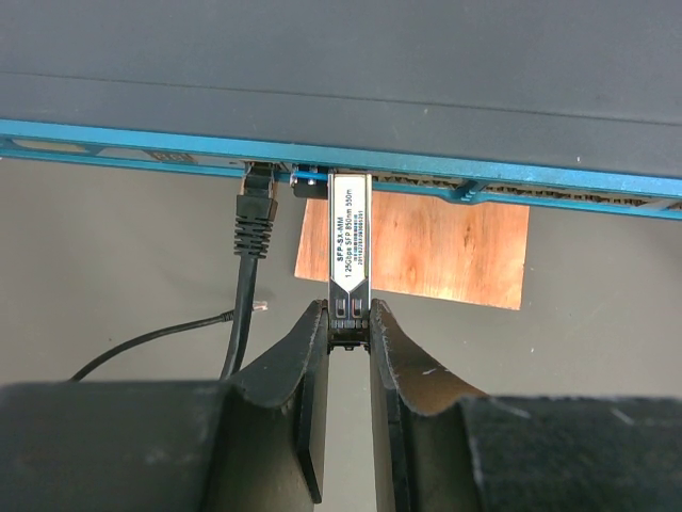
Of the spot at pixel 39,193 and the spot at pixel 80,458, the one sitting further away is the spot at pixel 39,193.
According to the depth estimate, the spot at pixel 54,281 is 43 centimeters from the camera.
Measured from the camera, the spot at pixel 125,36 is 13 centimeters away.
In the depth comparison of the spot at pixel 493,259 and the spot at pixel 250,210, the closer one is the spot at pixel 250,210.
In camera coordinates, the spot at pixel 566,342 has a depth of 41 centimeters.
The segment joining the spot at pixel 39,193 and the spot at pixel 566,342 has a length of 57 centimeters.
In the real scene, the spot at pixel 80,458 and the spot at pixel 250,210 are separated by 12 centimeters, point to point.
